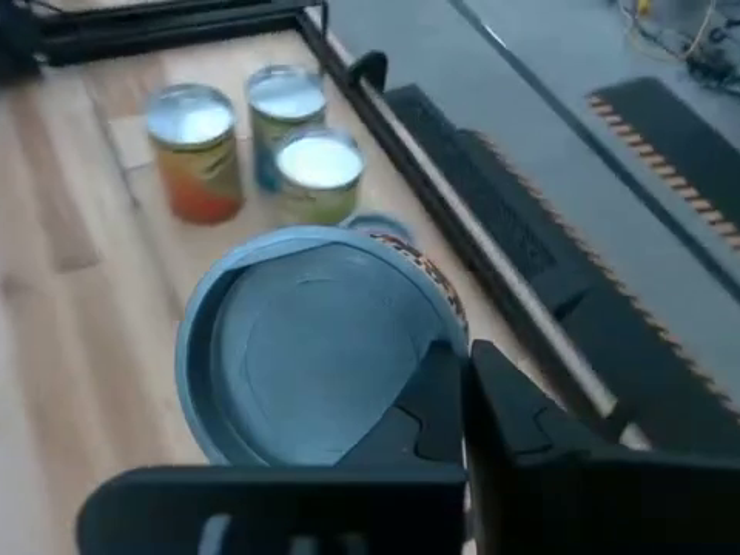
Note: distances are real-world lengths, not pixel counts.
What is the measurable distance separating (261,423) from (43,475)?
0.36m

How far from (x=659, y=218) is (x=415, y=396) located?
222.7 cm

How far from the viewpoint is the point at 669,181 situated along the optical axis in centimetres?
208.8

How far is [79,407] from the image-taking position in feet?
1.36

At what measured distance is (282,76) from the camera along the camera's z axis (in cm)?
46.5

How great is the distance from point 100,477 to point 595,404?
41.7cm

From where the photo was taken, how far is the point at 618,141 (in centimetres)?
219.0

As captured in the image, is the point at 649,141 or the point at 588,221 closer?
the point at 588,221

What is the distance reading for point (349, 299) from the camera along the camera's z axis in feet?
0.38

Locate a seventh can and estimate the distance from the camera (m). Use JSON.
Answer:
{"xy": [312, 347], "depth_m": 0.119}

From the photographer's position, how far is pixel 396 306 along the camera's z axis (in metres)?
0.11

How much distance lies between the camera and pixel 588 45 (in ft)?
8.55

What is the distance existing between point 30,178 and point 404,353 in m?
0.57

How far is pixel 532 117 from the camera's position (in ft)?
7.22

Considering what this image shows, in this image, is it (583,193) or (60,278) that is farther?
(583,193)

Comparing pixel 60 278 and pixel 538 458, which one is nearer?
pixel 538 458

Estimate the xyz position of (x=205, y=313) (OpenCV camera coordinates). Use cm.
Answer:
(-3.7, 0.8, 11.7)

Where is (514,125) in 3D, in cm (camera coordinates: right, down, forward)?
(63.4, -66.5, 215.7)
